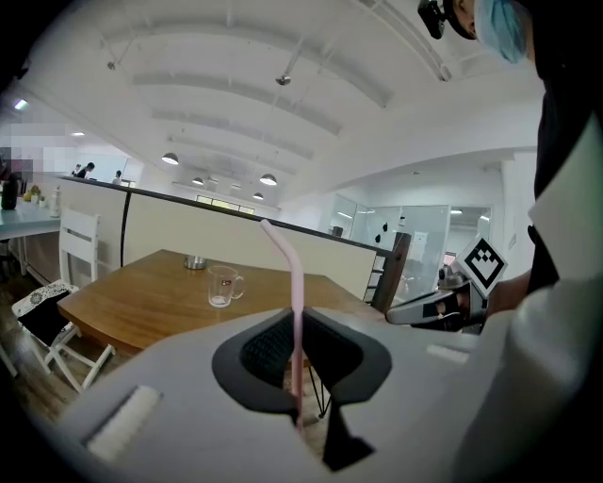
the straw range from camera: 9.8cm
